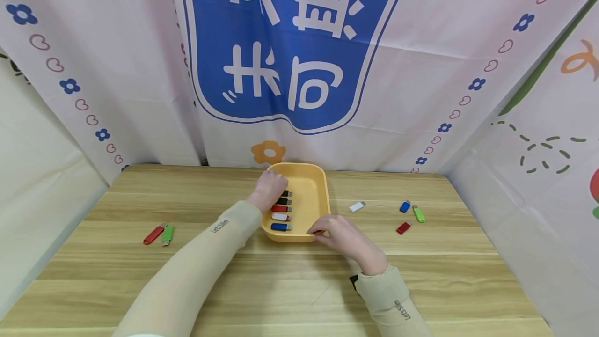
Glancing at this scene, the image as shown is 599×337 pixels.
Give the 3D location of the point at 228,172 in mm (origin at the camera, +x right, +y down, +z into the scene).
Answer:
(-234, 12, 672)

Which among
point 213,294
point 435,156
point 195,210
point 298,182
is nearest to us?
point 213,294

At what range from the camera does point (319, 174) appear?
0.637m

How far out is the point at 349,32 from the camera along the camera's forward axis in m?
0.434

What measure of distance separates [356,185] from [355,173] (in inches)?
2.54

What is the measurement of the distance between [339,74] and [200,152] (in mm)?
469

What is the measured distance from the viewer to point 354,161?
2.363 ft

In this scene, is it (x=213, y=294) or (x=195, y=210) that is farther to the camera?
(x=195, y=210)

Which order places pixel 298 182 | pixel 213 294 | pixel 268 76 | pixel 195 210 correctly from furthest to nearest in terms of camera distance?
pixel 298 182, pixel 195 210, pixel 268 76, pixel 213 294

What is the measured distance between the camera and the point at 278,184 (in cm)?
52.6

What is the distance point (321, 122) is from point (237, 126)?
0.220 metres

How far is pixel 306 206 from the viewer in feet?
1.969

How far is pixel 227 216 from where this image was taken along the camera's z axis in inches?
15.32

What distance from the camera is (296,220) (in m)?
0.568

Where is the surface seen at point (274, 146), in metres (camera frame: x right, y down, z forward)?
(-0.094, -0.072, 0.647)

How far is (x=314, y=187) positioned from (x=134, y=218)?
451 mm

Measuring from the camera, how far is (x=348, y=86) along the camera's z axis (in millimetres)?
527

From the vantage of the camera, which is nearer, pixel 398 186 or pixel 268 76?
pixel 268 76

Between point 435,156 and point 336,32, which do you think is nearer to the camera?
point 336,32

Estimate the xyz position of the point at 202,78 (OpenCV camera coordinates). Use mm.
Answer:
(-218, -211, 471)

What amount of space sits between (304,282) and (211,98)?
1.599 ft

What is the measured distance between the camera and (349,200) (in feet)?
2.104

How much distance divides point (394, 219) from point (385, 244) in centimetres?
8.8
